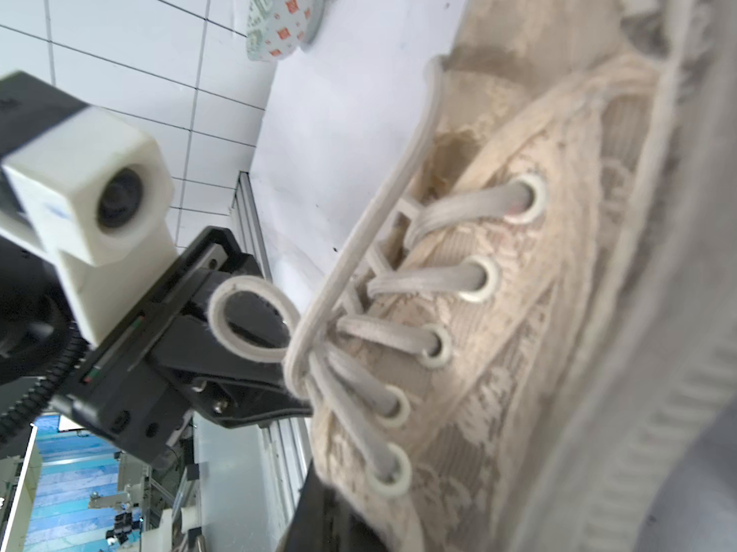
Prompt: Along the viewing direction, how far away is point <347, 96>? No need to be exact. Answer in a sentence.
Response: The picture puts point <347, 96> at a depth of 28 cm.

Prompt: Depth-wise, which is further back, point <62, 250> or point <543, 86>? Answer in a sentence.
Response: Comparing point <62, 250> with point <543, 86>, the object at greater depth is point <62, 250>.

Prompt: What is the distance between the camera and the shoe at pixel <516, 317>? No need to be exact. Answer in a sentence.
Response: The shoe at pixel <516, 317> sits 7 cm from the camera.

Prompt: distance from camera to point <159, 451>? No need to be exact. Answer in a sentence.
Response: Along the camera's viewing axis, point <159, 451> is 14 cm out.

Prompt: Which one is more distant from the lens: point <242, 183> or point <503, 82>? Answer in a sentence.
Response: Depth comparison of point <242, 183> and point <503, 82>: the farther is point <242, 183>.

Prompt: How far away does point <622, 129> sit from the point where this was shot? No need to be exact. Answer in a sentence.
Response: The depth of point <622, 129> is 6 cm.

